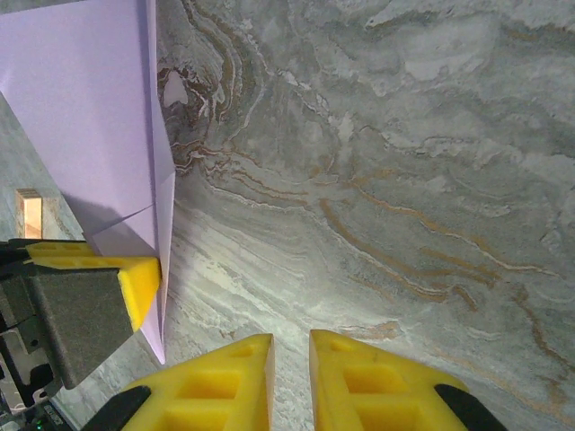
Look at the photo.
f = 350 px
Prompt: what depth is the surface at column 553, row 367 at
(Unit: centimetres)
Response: Roughly 9.0 centimetres.

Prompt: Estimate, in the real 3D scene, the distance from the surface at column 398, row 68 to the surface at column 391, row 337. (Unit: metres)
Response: Roughly 0.087 metres.

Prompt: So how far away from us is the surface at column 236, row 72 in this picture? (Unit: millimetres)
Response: Roughly 151 millimetres.

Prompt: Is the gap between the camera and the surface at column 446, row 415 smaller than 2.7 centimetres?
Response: Nope.

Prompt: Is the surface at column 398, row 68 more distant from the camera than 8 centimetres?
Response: Yep.

